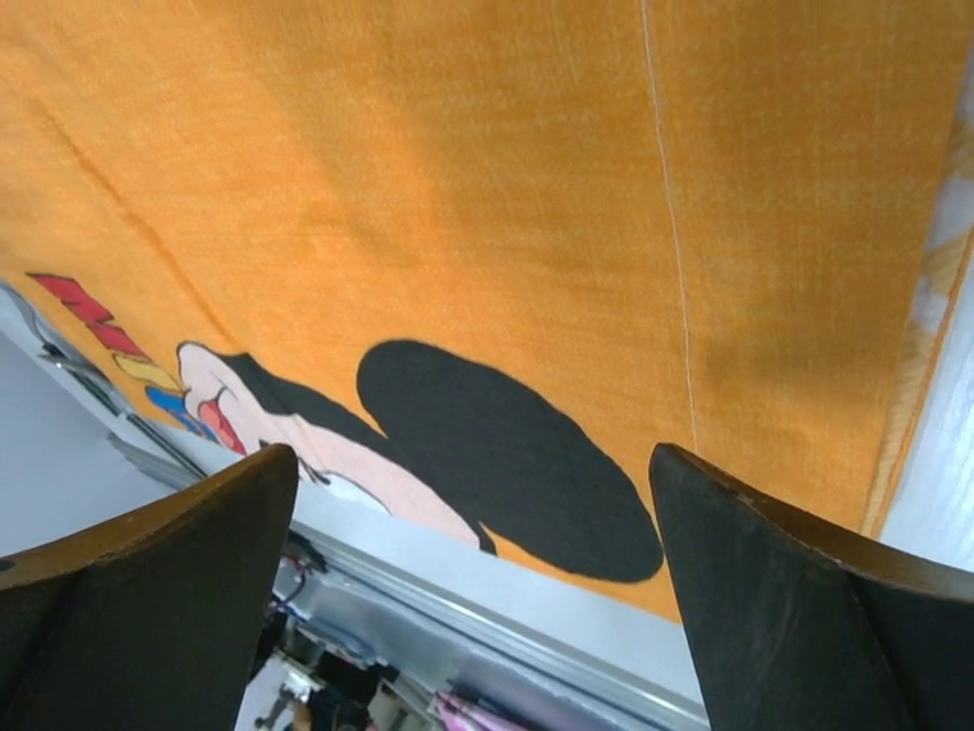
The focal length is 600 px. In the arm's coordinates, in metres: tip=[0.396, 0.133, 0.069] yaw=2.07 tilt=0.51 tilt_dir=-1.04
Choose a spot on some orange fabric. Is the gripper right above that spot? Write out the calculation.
Orange fabric: pixel (655, 209)
Spot straight below the gripper: (552, 332)
Gap right in the image ~ 0.020 m
Gap up in the image ~ 0.051 m
Image right, in the arm's axes = (cos(yaw), sin(yaw)) = (cos(2.07), sin(2.07)) = (-0.479, 0.878)
Image up, in the arm's axes = (-sin(yaw), cos(yaw)) = (-0.878, -0.479)
Move = gap right * image right + gap up * image up = 0.020 * (-0.479, 0.878) + 0.051 * (-0.878, -0.479) = (-0.054, -0.007) m
Goal = tip + move = (0.396, 0.133) + (-0.054, -0.007) = (0.342, 0.126) m
Distance to move = sqrt((-0.054)**2 + (-0.007)**2) = 0.054 m
Lined up (within 0.02 m)? 0.054 >= 0.02, so no
